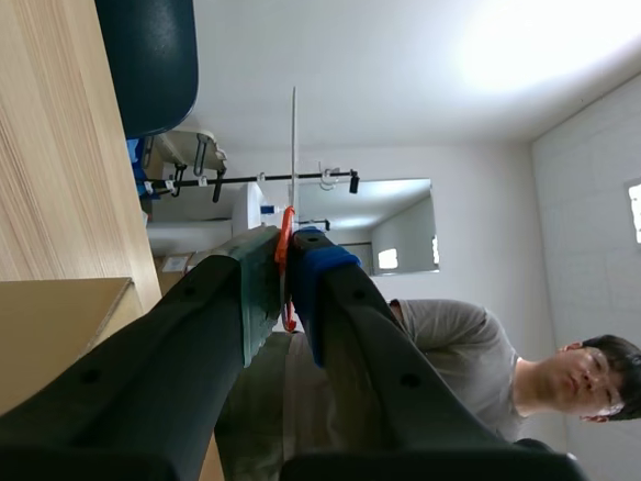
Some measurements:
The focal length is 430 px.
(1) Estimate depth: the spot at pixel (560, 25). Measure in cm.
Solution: 142 centimeters
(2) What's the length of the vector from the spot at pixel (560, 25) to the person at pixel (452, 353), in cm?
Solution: 122 centimeters
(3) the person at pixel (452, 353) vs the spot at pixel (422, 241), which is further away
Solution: the spot at pixel (422, 241)
